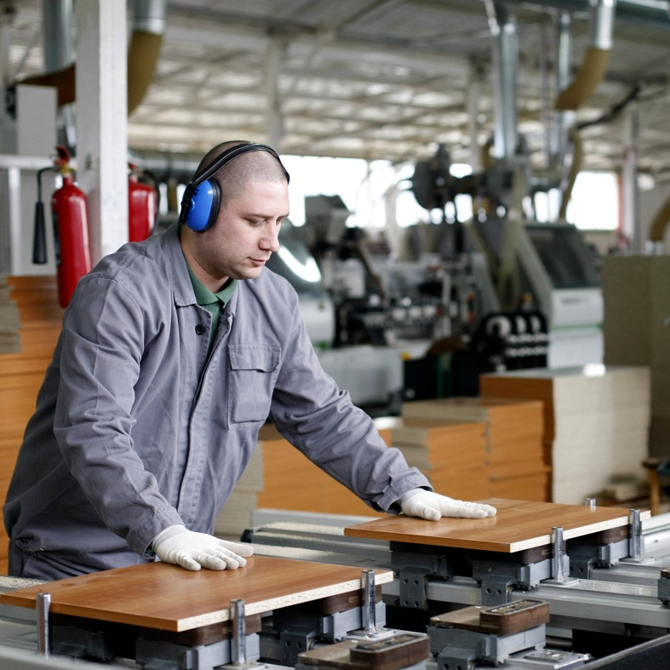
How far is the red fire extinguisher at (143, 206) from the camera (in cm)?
375.8
